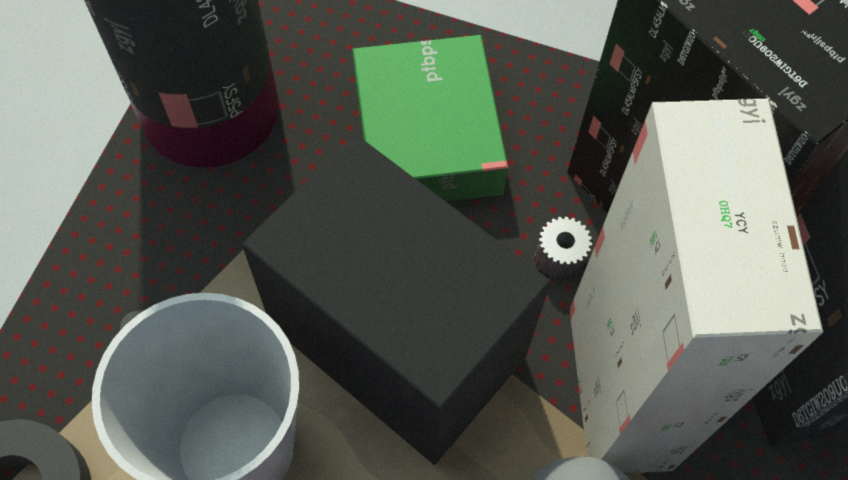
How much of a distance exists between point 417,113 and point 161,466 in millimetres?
215

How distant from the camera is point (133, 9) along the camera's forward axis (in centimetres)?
41.9

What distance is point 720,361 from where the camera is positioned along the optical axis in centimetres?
32.3

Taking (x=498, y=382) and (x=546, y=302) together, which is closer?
(x=498, y=382)

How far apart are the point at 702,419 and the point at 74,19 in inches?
52.17

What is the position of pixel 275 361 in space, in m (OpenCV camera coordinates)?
(-0.062, 0.051, 0.423)

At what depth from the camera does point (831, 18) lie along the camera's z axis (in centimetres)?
38.7

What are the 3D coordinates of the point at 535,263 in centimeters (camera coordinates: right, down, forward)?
(5.7, 1.2, 51.8)

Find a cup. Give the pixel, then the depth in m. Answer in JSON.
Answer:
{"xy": [198, 392], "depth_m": 0.468}

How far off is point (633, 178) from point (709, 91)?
60 mm

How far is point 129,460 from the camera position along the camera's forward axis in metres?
0.383

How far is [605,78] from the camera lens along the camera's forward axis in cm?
45.4

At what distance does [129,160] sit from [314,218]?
171 millimetres

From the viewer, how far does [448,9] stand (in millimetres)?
1507

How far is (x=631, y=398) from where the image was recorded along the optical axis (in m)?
0.382

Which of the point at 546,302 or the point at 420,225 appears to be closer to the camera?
the point at 420,225

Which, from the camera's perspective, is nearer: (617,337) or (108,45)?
(617,337)

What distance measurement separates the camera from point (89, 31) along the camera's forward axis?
1.480 m
